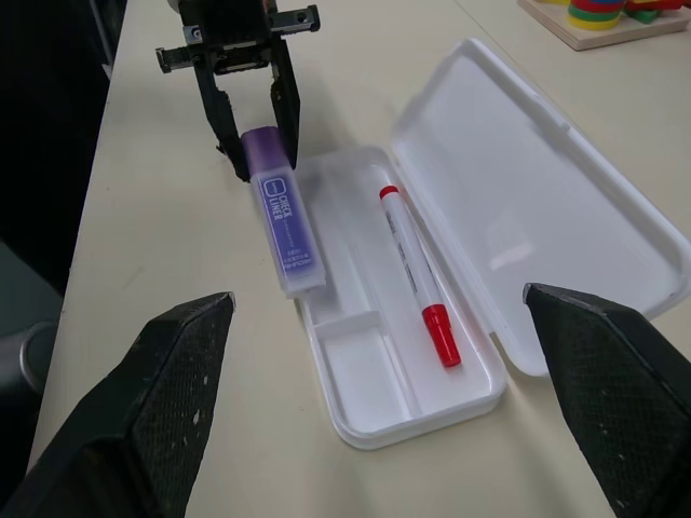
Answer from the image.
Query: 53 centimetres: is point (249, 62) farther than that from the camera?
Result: no
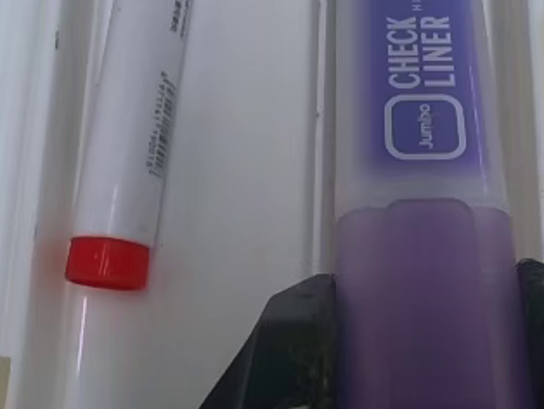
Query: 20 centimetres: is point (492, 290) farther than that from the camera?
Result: no
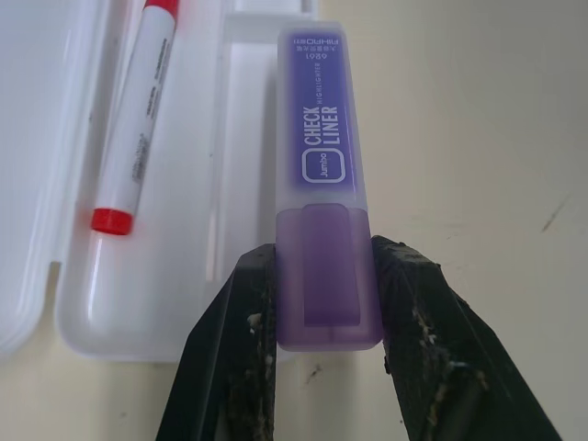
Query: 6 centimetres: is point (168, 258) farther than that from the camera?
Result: yes
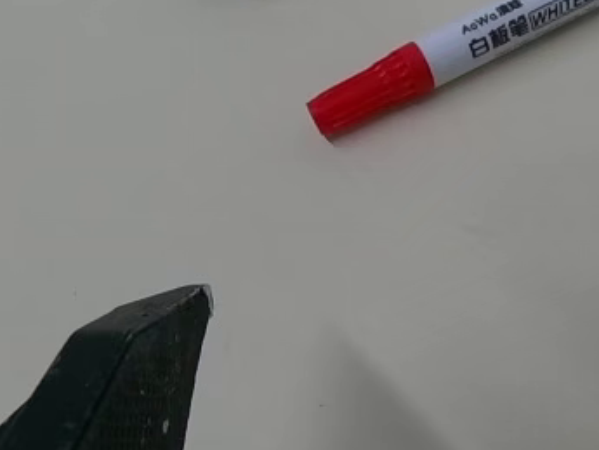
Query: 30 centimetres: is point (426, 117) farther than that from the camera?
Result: no
